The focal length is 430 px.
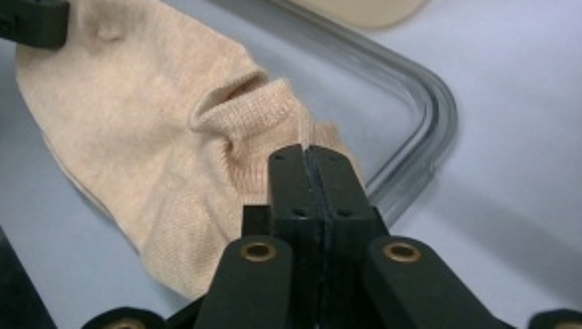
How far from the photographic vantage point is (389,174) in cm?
16.2

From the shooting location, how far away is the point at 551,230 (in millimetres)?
144

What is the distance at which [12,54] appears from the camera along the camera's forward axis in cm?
25.9

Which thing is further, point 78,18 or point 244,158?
point 78,18

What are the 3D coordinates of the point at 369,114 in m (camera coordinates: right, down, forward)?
(0.032, -0.021, 0.179)

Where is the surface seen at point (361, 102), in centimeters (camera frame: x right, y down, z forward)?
(2.9, -2.6, 18.3)

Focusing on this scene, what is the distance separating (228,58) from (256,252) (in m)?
0.11

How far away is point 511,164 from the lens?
6.21 inches

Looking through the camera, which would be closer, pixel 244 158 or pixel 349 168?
pixel 349 168

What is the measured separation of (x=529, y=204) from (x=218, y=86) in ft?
0.38

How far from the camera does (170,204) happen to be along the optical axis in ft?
0.50

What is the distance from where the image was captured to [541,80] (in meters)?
0.17

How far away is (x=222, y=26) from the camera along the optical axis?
227 mm

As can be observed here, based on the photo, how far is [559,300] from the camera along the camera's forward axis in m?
0.13

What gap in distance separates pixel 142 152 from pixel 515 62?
154 mm

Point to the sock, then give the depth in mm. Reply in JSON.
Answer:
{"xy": [146, 132], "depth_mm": 167}

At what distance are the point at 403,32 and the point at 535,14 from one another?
0.178 ft

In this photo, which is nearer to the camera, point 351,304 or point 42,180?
point 351,304
